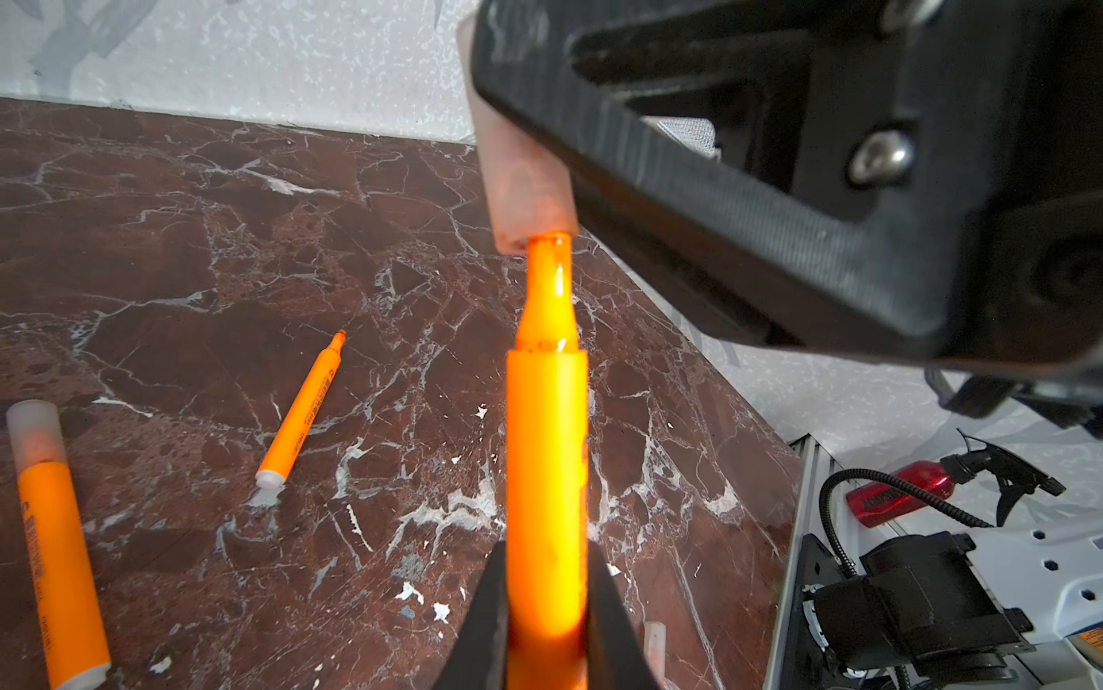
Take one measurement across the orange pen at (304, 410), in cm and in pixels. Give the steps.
True size ≈ 12.0 cm
Edges: (265, 488), (344, 331)
Size in the image = √((344 - 265)² + (488 - 331)²) = 176 px
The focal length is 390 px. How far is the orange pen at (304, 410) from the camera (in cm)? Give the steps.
Depth = focal length × true size / size in the image = 390 × 12.0 / 176 = 26.6 cm
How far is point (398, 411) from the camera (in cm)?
30.4
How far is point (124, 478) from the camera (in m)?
0.204
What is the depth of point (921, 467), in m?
0.512
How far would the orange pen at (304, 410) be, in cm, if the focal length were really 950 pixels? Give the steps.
Depth = focal length × true size / size in the image = 950 × 12.0 / 176 = 64.8 cm
